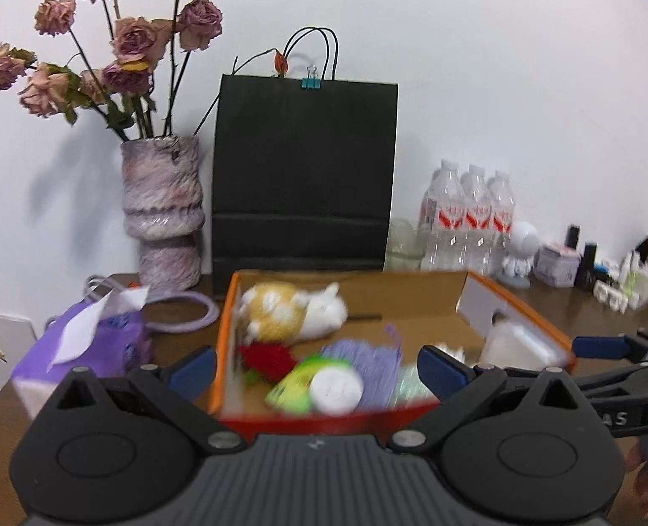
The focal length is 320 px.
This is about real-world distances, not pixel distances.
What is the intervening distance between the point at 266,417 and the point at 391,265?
41.4cm

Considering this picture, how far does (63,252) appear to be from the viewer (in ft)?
1.632

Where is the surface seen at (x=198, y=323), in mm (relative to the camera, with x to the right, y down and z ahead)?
(-156, 75, 369)

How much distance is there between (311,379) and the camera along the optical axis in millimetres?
244

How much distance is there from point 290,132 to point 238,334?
0.270 meters

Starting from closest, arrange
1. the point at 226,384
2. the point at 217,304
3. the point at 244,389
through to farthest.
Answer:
the point at 226,384
the point at 244,389
the point at 217,304

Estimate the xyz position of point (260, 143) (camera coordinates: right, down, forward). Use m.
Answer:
(-0.084, -0.161, 0.398)

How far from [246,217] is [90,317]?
10.31 inches

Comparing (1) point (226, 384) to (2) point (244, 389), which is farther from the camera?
(2) point (244, 389)

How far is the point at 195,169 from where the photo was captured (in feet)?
1.396

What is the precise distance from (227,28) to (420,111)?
0.371m

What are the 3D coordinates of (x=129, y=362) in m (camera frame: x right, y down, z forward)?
(-0.170, 0.086, 0.229)

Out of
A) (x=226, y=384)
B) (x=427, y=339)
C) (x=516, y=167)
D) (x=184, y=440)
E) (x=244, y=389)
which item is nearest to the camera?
(x=184, y=440)

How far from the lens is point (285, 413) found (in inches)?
9.06

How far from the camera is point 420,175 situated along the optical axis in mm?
548

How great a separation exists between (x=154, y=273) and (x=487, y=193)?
60.0 cm

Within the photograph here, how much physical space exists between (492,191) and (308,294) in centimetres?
43.4

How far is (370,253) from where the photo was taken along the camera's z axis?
1.509 feet

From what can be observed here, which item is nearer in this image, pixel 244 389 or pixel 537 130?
pixel 244 389

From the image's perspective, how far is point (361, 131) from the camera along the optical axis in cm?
40.5

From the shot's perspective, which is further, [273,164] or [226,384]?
[273,164]

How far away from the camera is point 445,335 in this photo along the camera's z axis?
1.273ft

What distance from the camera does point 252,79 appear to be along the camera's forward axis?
0.371 m
